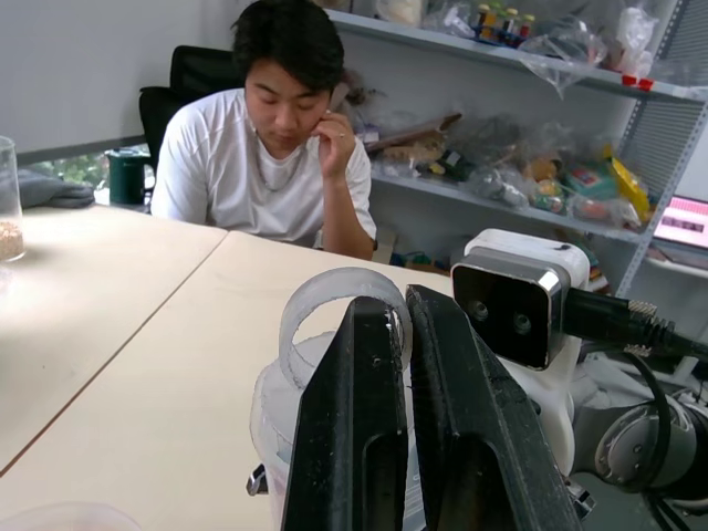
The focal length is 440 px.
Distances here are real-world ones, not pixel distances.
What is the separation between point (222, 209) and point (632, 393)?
2.737ft

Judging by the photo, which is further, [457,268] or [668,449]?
[668,449]

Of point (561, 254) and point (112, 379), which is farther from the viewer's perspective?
point (112, 379)

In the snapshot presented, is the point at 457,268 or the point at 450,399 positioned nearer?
the point at 450,399

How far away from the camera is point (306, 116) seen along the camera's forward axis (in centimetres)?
79.0

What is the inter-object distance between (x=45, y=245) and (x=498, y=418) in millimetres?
603

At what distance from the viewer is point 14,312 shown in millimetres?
395

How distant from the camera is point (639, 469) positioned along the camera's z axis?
24.0 centimetres

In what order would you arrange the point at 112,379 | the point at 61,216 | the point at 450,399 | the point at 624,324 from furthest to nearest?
1. the point at 61,216
2. the point at 112,379
3. the point at 624,324
4. the point at 450,399

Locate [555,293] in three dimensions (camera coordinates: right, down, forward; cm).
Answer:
(7.0, 1.0, 15.2)

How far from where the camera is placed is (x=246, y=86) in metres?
0.770

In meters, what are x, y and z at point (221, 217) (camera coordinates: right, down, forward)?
(-0.286, -0.106, 0.932)

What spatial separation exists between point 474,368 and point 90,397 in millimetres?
349

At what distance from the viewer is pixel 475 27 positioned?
1.328 meters

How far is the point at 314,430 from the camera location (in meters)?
0.062

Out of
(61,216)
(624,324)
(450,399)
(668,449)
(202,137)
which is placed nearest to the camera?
(450,399)

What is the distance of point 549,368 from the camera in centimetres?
17.0

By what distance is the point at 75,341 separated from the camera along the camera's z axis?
14.86 inches

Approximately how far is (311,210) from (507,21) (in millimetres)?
904

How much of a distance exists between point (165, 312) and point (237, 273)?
4.91 inches

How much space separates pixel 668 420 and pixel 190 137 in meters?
0.871

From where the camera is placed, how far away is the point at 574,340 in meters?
0.167

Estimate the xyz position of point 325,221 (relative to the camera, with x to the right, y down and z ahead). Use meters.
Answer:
(-0.060, -0.091, 0.889)
